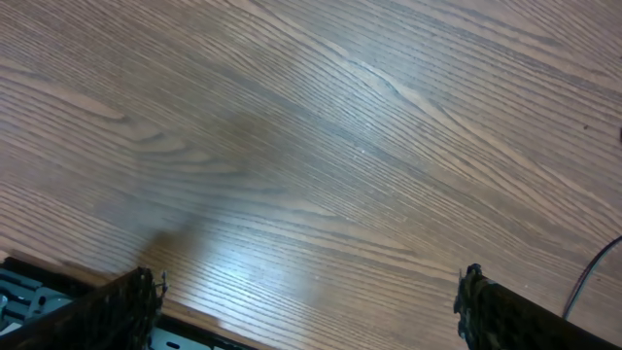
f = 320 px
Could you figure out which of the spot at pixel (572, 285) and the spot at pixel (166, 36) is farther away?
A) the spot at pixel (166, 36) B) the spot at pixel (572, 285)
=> B
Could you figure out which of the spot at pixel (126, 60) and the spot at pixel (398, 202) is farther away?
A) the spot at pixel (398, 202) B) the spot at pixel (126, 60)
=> A
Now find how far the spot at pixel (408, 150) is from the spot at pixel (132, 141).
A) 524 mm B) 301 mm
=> B
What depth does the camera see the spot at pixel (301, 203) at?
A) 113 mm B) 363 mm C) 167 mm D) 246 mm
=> B
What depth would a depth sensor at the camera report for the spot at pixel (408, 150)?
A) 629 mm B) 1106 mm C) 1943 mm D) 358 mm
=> D
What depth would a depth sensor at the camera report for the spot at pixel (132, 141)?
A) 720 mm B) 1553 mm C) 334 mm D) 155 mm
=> C
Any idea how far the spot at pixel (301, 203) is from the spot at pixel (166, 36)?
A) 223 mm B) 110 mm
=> A
